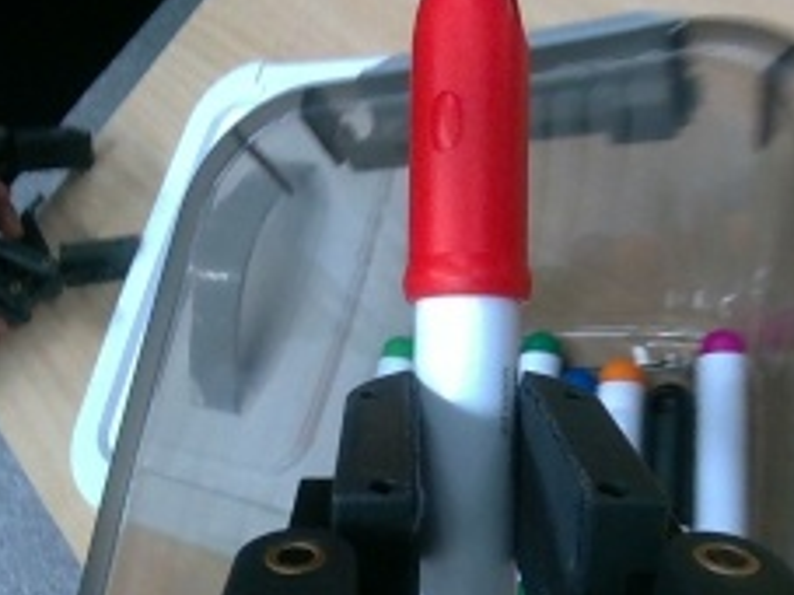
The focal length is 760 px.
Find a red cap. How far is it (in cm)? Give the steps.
Location: (470, 61)
Edge pixels: (410, 143), (526, 143)
Size in pixels = 526 - 410 = 116 px
Real size ≈ 1.5 cm
Distance = focal length * real size / size in pixels = 760 * 1.5 / 116 = 9.8 cm
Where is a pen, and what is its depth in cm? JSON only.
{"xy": [466, 285], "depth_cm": 9.5}
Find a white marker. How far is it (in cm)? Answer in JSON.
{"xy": [722, 348], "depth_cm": 24.6}
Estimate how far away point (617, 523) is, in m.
0.072
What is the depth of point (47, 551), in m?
1.245
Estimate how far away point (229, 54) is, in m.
0.424
